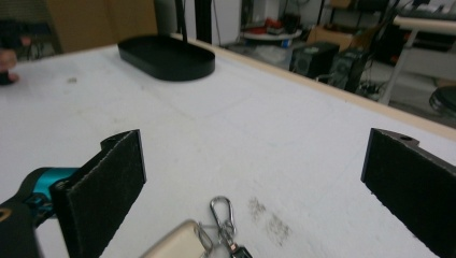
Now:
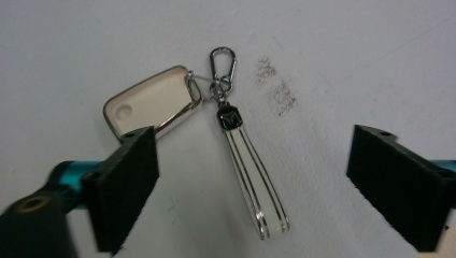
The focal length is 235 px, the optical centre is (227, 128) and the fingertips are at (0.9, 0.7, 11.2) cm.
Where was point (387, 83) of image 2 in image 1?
[349, 196]
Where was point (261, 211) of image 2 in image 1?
out of view
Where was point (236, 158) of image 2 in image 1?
out of view
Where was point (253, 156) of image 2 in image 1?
out of view
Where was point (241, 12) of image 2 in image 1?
[223, 166]
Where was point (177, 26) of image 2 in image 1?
[177, 187]
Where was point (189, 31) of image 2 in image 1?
[188, 189]
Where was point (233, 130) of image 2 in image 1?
out of view
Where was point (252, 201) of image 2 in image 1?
out of view
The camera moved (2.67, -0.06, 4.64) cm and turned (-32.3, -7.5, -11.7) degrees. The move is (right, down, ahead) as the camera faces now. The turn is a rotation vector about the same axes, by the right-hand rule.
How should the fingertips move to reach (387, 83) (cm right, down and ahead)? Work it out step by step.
Match in image 1: (349, 196)
Lens distortion: small
With the camera's turn undone = (349, 196) rotated by (32.3, 7.5, 11.7) degrees = (383, 89)
Shift in y = 89 - 83 = 6 px, too small to triangulate
Depth by eye: about 19.1 cm
Right of the camera: about 13.2 cm
Down from the camera: about -3.7 cm
From the fingertips = (right, down, depth) - fingertips = (13.2, -3.7, 19.1) - (0.9, 0.7, 11.2) = (12.3, -4.4, 7.9) cm
Would the fingertips close on that exact spot? no
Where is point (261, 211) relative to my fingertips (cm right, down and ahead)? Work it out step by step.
Match in image 1: out of view, so can't triangulate
Depth by eye: about 13.9 cm
Right of the camera = (x - centre x) * depth / focal length = (261 - 227) * 13.9 / 235 = 2.0 cm
Down from the camera = (y - centre y) * depth / focal length = (211 - 128) * 13.9 / 235 = 4.9 cm
From the fingertips = (right, down, depth) - fingertips = (2.0, 4.9, 13.9) - (0.9, 0.7, 11.2) = (1.1, 4.2, 2.7) cm
Would the fingertips close on that exact spot? no
